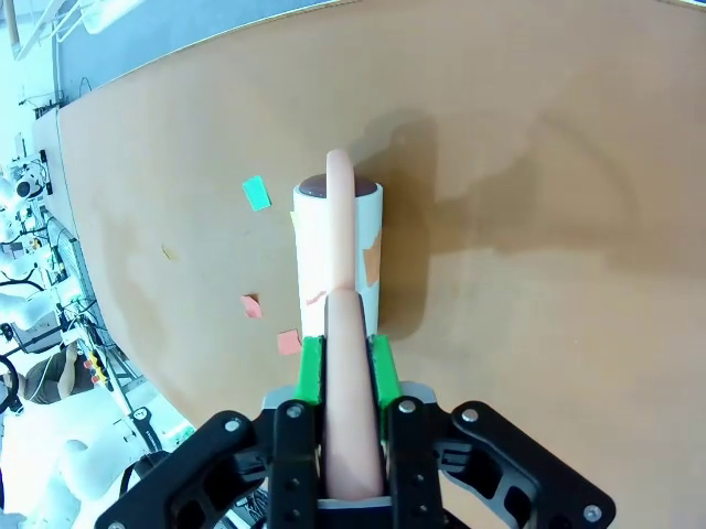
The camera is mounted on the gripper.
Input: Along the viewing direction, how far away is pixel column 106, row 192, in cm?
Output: That's 55.5 cm.
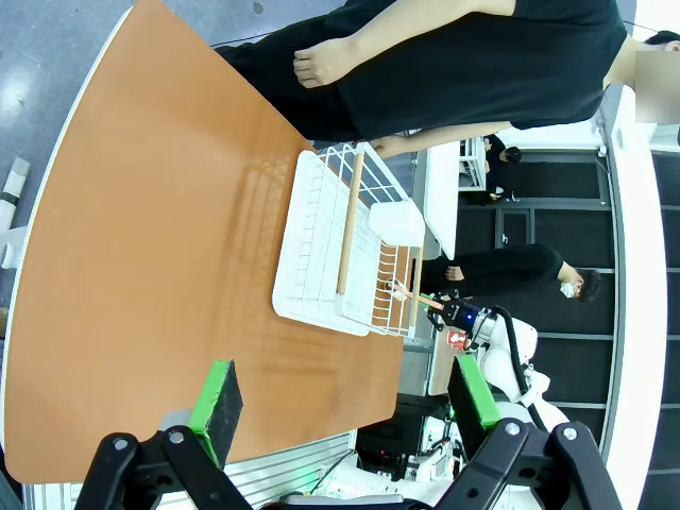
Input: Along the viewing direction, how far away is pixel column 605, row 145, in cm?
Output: That's 339.1 cm.
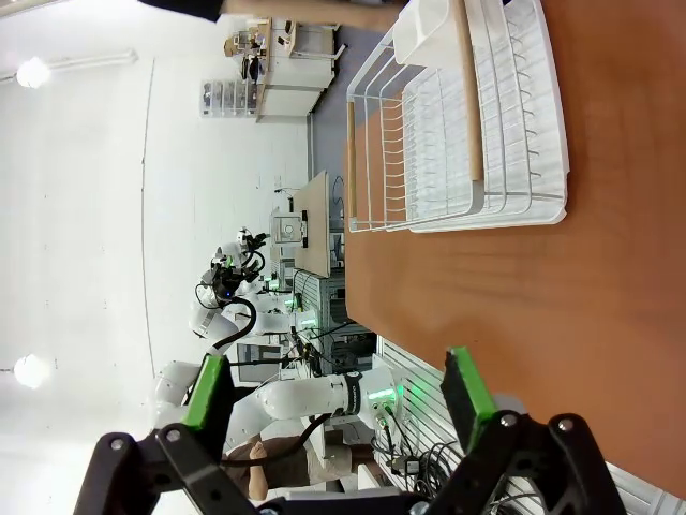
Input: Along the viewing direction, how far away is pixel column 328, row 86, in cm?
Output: That's 526.1 cm.
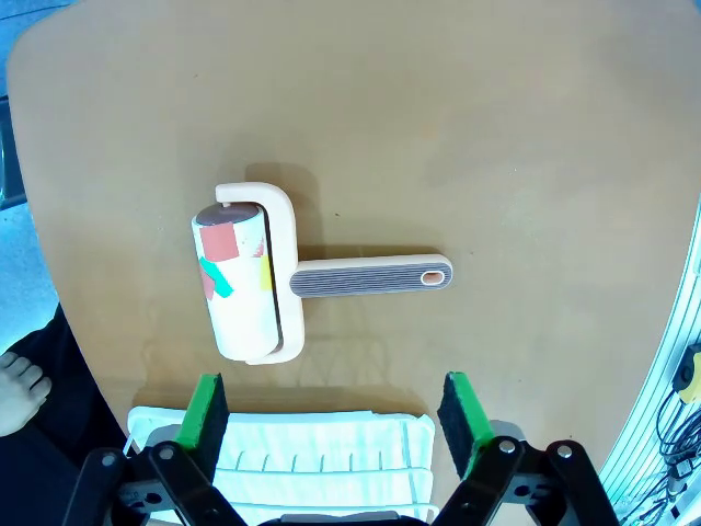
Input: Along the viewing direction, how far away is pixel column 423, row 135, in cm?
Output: That's 24.2 cm.
